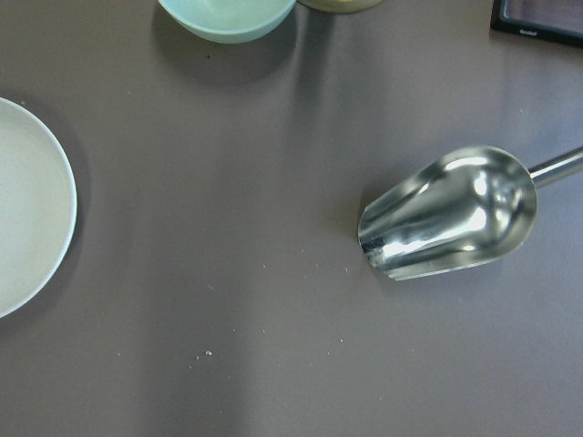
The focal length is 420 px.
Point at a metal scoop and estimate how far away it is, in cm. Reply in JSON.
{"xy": [465, 211], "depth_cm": 36.7}
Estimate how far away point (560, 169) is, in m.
0.353
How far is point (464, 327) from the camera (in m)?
0.387
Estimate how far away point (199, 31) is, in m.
0.346
